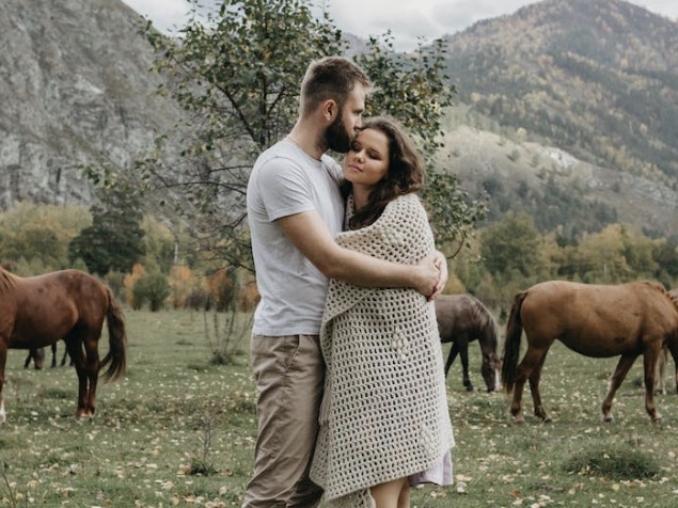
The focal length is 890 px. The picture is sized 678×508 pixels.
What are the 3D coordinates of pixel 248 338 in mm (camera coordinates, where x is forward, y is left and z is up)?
(30650, 3140, -2936)

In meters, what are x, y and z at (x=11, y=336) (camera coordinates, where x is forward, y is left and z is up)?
(12.81, 4.75, -1.20)

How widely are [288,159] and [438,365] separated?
49.9 inches

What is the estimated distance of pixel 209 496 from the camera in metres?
8.02

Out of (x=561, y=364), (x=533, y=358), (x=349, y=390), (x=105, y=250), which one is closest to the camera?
(x=349, y=390)

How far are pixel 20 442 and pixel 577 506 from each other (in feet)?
20.8

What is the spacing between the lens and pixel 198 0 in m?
13.9

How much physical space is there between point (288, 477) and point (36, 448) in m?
6.66

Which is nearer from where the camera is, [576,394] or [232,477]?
[232,477]

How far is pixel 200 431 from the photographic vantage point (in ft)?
40.4

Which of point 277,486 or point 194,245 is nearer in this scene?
point 277,486

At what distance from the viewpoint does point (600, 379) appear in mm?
20500

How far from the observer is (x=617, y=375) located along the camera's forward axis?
46.0 feet

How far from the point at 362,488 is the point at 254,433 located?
8.04 meters

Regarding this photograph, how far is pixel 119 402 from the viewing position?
1512 centimetres

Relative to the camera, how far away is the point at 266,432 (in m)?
4.37

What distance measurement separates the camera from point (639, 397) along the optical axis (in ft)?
56.3

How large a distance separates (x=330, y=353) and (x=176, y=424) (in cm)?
918

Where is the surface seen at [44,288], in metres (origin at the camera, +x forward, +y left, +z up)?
(13.04, 4.35, -0.51)

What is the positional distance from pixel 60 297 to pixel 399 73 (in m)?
6.27

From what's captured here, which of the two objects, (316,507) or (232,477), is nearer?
(316,507)

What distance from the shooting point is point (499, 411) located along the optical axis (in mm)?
14722

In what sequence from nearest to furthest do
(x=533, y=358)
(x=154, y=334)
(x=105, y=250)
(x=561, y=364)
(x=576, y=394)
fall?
(x=533, y=358) < (x=576, y=394) < (x=561, y=364) < (x=154, y=334) < (x=105, y=250)
